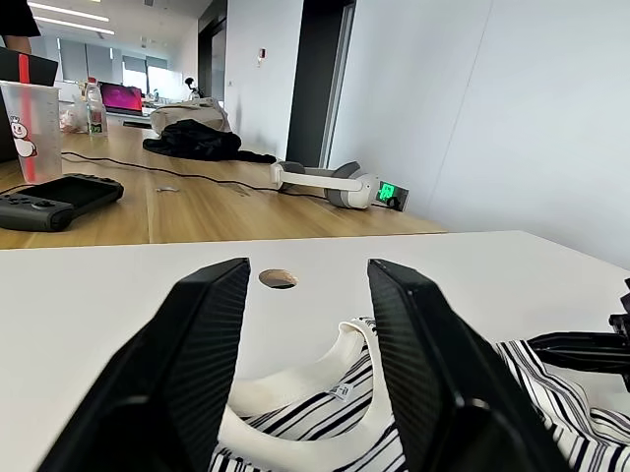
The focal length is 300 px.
Prompt: Looking at this photo, is the cup at (x=28, y=119) or the headset at (x=330, y=185) farther from where the picture was taken?
Response: the headset

Prompt: depth of the point at (x=348, y=421)
Roughly is fine.
Response: approx. 20cm

Prompt: How far is the headset at (x=330, y=185) located from the point at (x=348, y=421)? Roughly is fine.
Response: approx. 64cm

Prompt: which of the point at (x=338, y=406) and the point at (x=38, y=165) does the camera see from farther away
Response: the point at (x=38, y=165)

Prompt: As seen in the photo, which lies farther from the camera: the point at (x=274, y=300) or the point at (x=80, y=151)?
Response: the point at (x=80, y=151)

Prompt: what depth is the point at (x=3, y=396) at
Roughly is fine.
Response: approx. 18cm

Prompt: What distance is there between the cup at (x=28, y=119) and the point at (x=274, y=300)? Roughly is fine.
Response: approx. 55cm

